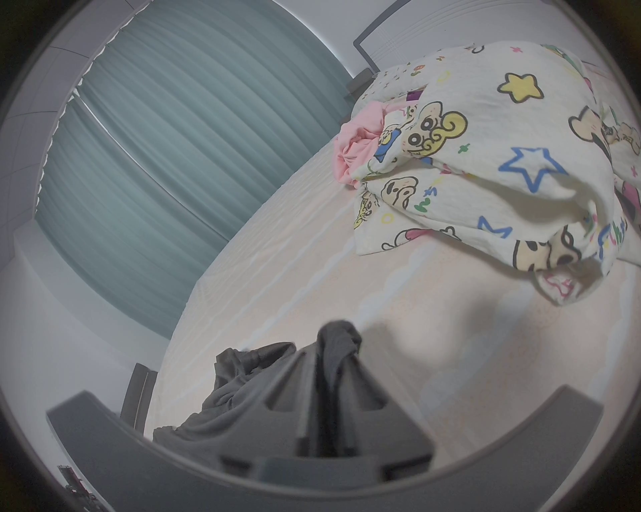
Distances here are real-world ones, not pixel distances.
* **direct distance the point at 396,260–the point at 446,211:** 0.06 m
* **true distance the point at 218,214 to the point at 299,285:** 1.35 m
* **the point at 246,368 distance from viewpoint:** 0.13 m
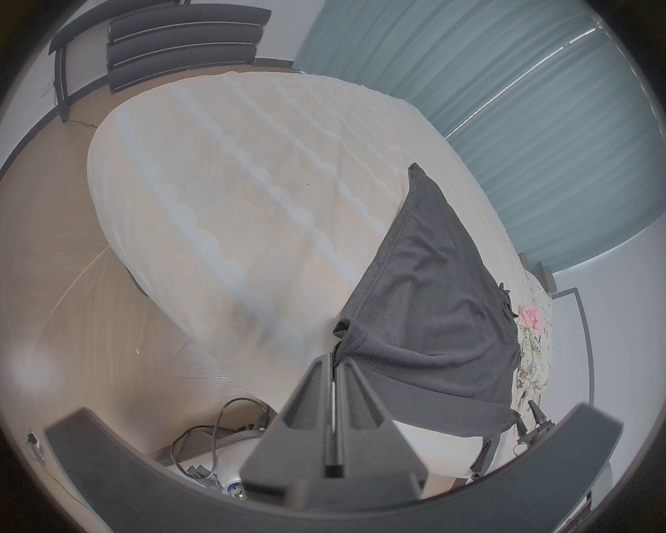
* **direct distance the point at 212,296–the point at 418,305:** 0.19 m
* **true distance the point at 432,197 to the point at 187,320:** 0.37 m
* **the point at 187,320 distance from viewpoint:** 0.11 m
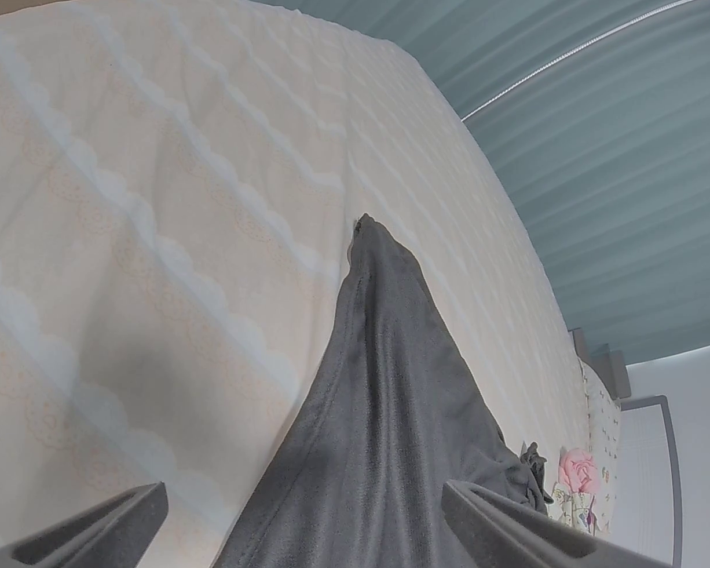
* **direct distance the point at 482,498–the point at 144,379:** 0.14 m
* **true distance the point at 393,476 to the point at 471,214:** 0.50 m
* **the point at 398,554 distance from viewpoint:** 0.16 m
